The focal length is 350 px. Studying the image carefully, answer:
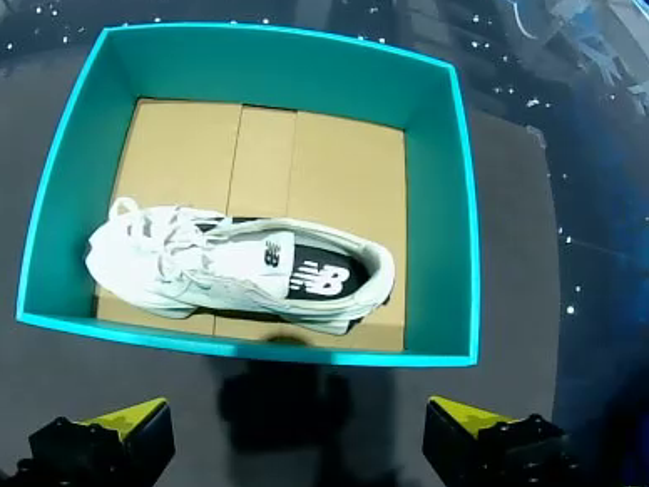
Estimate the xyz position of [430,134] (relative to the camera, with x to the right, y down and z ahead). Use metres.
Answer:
(0.119, -0.123, 0.372)

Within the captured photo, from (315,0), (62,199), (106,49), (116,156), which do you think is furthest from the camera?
(315,0)

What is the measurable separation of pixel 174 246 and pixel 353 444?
0.930ft

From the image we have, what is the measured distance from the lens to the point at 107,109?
0.316m

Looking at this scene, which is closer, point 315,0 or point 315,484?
point 315,484

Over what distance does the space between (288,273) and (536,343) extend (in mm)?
387

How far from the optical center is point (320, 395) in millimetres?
358

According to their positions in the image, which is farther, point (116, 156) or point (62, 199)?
point (116, 156)

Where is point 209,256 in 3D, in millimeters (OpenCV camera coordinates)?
(-92, 10, 275)

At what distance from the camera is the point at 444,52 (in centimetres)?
52.8

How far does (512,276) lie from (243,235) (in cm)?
36.9

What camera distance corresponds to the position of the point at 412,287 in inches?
15.24

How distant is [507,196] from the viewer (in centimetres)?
47.6

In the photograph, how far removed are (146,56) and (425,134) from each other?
1.067 feet

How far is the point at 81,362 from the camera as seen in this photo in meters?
0.313

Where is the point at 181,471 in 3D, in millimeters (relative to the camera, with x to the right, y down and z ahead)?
(-154, 247, 306)

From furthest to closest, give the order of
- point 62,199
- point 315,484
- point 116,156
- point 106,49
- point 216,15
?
point 216,15, point 116,156, point 315,484, point 106,49, point 62,199

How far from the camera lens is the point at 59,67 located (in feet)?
1.287

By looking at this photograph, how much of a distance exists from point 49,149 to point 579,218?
831mm

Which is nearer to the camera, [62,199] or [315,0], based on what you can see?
[62,199]

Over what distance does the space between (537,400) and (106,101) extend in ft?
2.201

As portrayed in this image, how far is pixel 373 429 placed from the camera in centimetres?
35.9

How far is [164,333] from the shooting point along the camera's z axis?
25.3cm
